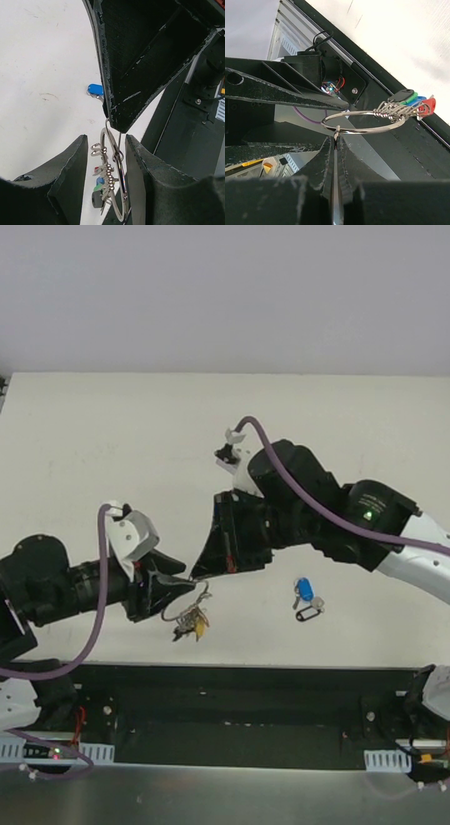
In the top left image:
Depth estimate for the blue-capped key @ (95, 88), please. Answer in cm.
Around 47 cm
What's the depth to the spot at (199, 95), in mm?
Around 503 mm
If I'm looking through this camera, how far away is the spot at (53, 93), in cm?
Around 47 cm
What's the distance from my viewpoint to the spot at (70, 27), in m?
Around 0.57 m
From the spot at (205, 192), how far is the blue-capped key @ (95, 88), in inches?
Around 18 in
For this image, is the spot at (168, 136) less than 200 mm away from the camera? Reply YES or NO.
NO
